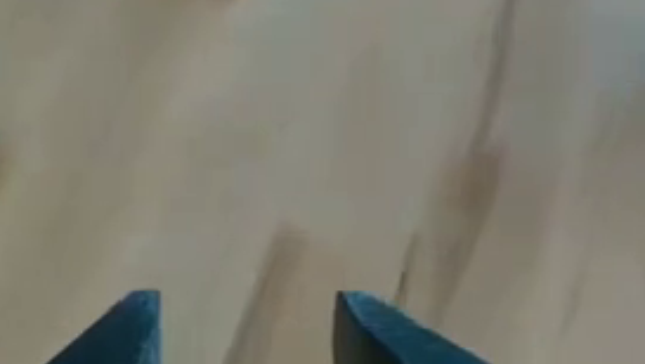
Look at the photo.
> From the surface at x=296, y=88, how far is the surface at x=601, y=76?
11.9 cm
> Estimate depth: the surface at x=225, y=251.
24.7 cm
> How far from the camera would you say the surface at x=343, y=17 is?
30.1 cm
